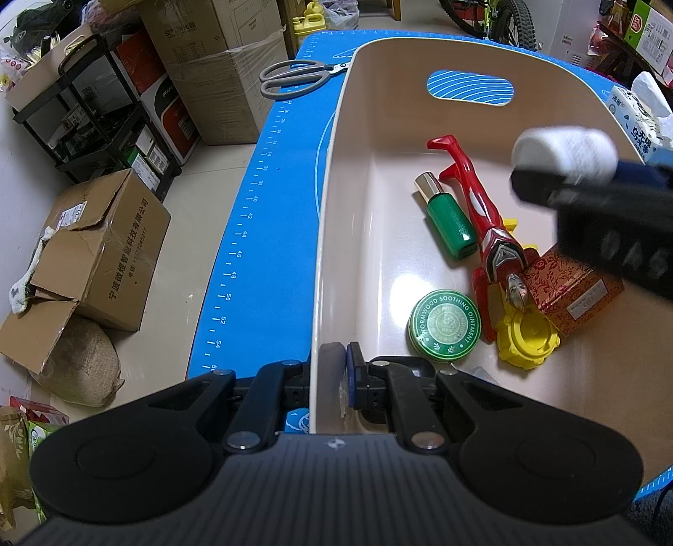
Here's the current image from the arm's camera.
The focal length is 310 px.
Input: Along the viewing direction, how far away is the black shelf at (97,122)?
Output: About 59.2 centimetres from the camera.
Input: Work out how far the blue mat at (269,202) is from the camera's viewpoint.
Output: It's 27.9 centimetres away.
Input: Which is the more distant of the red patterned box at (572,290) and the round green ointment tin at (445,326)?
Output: My answer is the round green ointment tin.
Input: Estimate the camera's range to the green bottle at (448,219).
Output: Looks like 22.9 centimetres.
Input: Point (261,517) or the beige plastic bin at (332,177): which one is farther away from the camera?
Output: The beige plastic bin at (332,177) sits farther back.
